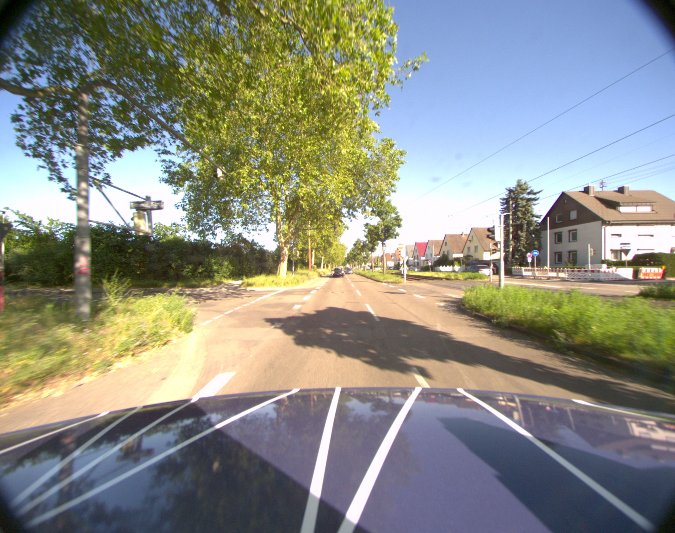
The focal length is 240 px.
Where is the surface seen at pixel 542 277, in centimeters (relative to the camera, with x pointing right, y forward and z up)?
(2163, 2519, -86)

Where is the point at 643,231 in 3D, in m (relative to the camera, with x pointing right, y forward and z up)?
(35.41, 27.54, 4.39)

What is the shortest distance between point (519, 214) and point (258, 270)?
36.5 meters

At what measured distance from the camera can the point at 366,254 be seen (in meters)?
48.1

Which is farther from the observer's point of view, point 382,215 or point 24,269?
point 382,215

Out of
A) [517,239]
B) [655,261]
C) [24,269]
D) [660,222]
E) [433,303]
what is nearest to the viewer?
[433,303]

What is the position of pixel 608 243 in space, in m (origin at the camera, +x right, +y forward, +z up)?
(31.37, 27.61, 2.95)

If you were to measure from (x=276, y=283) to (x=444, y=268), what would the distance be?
159 ft

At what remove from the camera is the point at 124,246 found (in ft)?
51.3

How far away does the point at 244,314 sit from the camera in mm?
8197

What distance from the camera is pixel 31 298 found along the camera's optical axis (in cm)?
811

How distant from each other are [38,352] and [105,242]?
55.1 feet

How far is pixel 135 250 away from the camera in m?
16.2

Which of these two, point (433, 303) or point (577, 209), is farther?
point (577, 209)

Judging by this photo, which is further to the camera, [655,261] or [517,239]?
[517,239]

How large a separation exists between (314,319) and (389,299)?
540 centimetres

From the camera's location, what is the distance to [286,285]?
18.0 meters

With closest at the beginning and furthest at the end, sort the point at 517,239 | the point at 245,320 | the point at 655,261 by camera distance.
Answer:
the point at 245,320
the point at 655,261
the point at 517,239

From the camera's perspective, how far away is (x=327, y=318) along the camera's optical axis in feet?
24.9

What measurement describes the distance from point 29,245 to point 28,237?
133 centimetres

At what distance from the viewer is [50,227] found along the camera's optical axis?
16715mm

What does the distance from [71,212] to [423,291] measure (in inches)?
615

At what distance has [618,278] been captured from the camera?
20.6m
